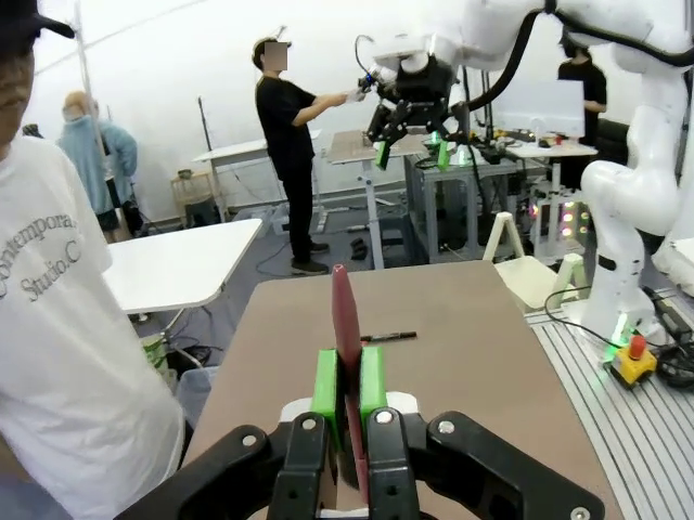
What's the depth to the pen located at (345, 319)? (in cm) About 13.8 centimetres from the camera.
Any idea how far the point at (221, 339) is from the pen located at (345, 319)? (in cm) Straight line: 237.9 centimetres.
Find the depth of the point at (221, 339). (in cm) The point at (221, 339) sits about 234.3 centimetres away.
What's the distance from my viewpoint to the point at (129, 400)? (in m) Looks like 0.553 metres.
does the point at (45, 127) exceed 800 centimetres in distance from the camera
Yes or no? No
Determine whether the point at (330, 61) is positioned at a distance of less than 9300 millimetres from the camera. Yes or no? Yes
